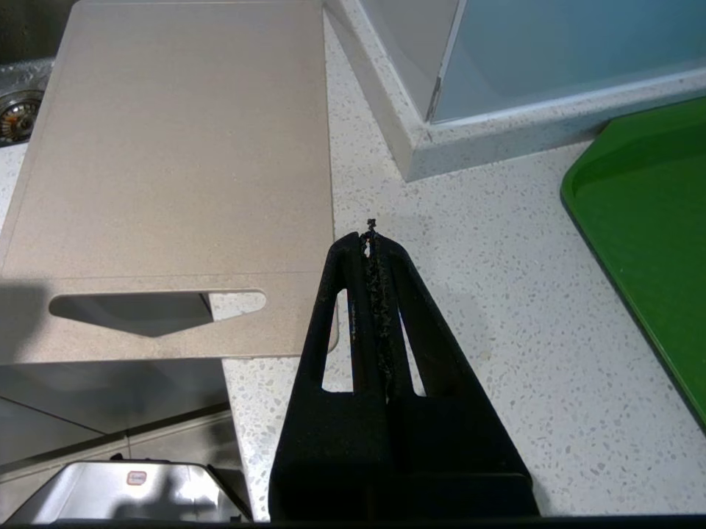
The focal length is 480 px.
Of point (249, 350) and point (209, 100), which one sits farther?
point (209, 100)

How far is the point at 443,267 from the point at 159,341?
203 mm

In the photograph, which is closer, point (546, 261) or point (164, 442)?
point (546, 261)

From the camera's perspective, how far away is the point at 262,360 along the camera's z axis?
0.298 m

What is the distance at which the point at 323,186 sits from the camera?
375 millimetres

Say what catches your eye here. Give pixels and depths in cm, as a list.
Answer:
- cutting board (179, 162): 37.5 cm
- green mat (695, 242): 38.0 cm

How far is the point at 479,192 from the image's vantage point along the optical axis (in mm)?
389

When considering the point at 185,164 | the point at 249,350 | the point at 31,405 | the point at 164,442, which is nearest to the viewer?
the point at 249,350

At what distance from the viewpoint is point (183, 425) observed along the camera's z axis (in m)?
0.981

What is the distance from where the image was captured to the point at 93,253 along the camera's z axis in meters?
0.330

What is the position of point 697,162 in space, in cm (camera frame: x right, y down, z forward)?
(28.6, -8.6, 41.7)

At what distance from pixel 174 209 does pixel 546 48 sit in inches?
11.27

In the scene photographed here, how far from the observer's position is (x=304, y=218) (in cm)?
36.0

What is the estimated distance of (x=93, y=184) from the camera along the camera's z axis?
0.360 m

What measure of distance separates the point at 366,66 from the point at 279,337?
243 mm

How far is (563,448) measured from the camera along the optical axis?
298 millimetres

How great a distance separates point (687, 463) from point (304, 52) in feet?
1.407

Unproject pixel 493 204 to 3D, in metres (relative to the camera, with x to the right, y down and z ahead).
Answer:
(0.109, -0.047, 0.384)
